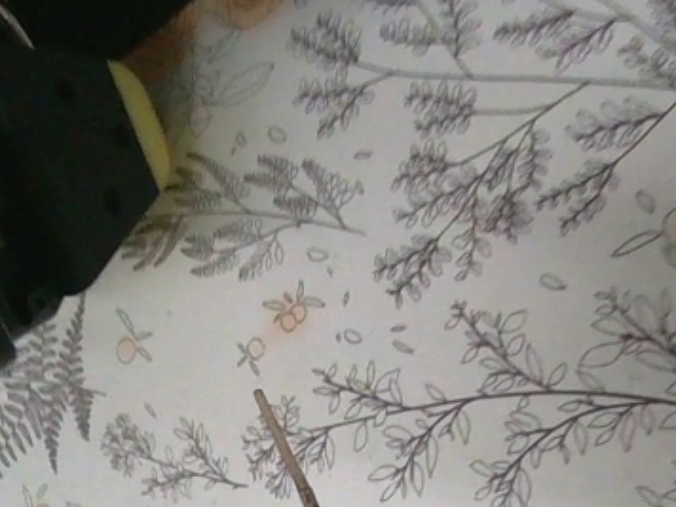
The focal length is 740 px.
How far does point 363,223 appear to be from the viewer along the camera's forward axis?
0.18 metres

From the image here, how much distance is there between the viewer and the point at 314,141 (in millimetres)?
196

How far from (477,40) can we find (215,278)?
3.69 inches

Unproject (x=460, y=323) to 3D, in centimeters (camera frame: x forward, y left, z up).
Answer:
(16.4, -2.7, -1.6)

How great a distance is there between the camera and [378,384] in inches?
6.83

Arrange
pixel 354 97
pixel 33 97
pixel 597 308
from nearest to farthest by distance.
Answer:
1. pixel 597 308
2. pixel 33 97
3. pixel 354 97

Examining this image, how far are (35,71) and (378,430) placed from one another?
11.4 cm

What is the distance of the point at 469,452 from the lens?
158mm

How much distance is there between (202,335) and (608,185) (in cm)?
11.6

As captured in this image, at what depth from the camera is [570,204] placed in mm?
154

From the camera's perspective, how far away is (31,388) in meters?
0.25

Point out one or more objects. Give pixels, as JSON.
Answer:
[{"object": "key", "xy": [293, 462]}]

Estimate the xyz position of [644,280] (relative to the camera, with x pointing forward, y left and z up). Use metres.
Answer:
(0.144, -0.059, -0.005)

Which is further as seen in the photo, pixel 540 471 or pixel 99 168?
pixel 99 168

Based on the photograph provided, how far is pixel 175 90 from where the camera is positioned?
23.0 cm

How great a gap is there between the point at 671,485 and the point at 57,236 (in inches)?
5.56

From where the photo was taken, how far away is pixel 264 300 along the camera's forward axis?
19.7cm

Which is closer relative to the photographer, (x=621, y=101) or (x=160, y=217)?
(x=621, y=101)
